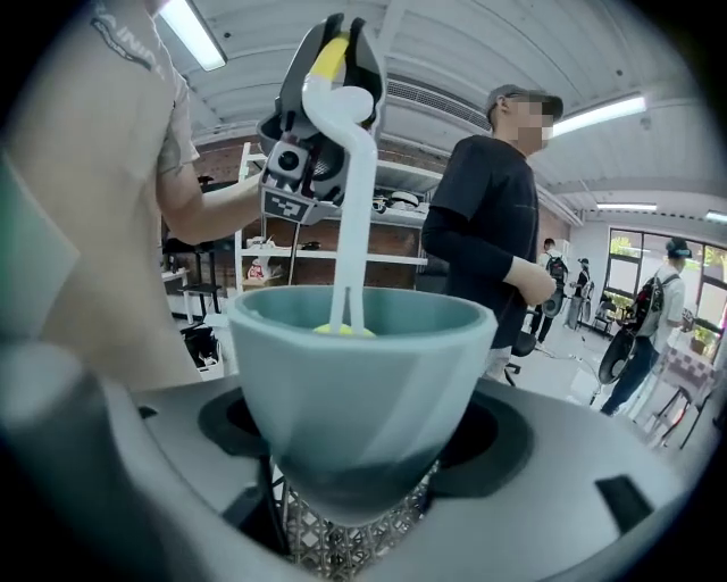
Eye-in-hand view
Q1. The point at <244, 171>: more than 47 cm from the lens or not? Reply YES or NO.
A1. YES

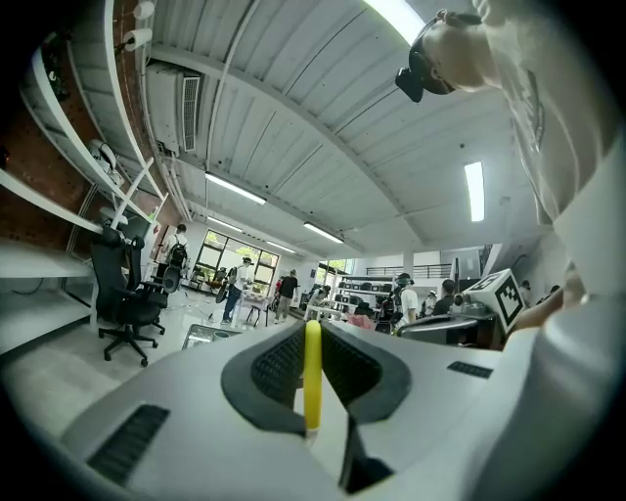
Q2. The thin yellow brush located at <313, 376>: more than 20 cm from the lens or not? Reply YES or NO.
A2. NO

